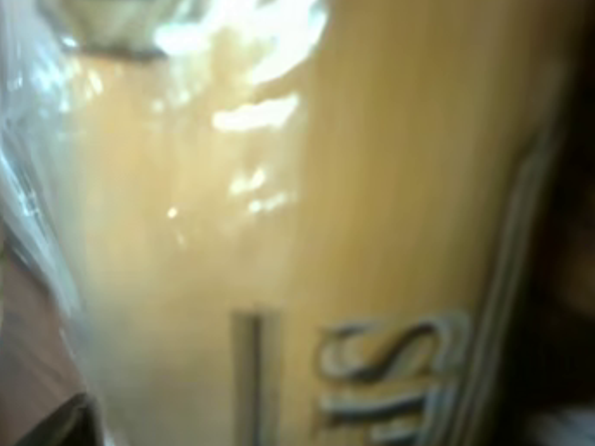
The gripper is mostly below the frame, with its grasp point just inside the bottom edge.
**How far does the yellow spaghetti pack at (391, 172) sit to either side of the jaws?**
I'd say 0.016 m to the right.

